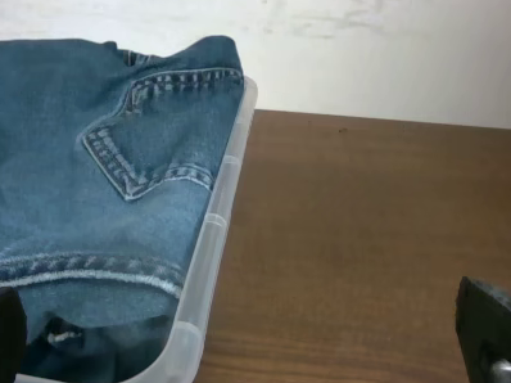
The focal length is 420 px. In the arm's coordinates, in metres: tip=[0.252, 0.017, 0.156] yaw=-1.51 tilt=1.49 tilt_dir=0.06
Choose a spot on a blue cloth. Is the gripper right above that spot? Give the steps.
Blue cloth: at (25, 181)
Spot straight below the gripper: below the picture
Offset right in the picture ≈ -0.101 m
Offset up in the picture ≈ 0.117 m
Picture right, in the arm's axes = (cos(yaw), sin(yaw)) = (cos(-1.51), sin(-1.51)) = (0.061, -0.998)
Picture up, in the arm's axes = (-sin(yaw), cos(yaw)) = (0.998, 0.061)
Move = offset right * picture right + offset up * picture up = -0.101 * (0.061, -0.998) + 0.117 * (0.998, 0.061) = (0.111, 0.108) m
New position = tip + move = (0.252, 0.017) + (0.111, 0.108) = (0.363, 0.125) m
Distance to move = sqrt(0.111^2 + 0.108^2) = 0.155 m
Lined up (within 0.02 m)? 0.155 >= 0.02, so no
